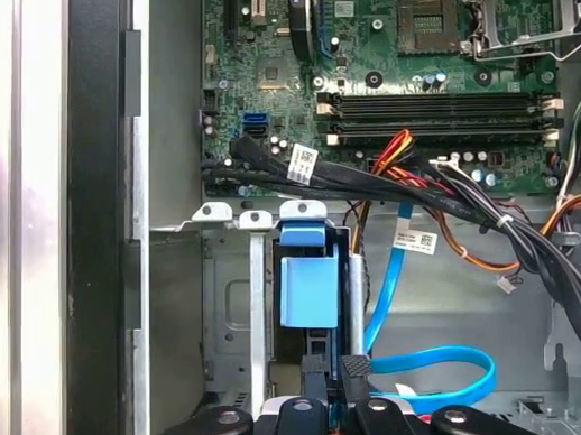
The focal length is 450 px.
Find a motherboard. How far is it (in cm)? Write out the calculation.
Position in the image: (347, 38)
Edge pixels: (204, 63), (555, 63)
Span in pixels = 555 - 204 = 351 px
Actual span: about 24.1 cm
Distance from the camera = focal length * actual span / span in pixels = 450 * 24.1 / 351 = 30.9 cm
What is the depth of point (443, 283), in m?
0.319
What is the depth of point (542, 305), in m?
0.313
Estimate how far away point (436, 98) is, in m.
0.300
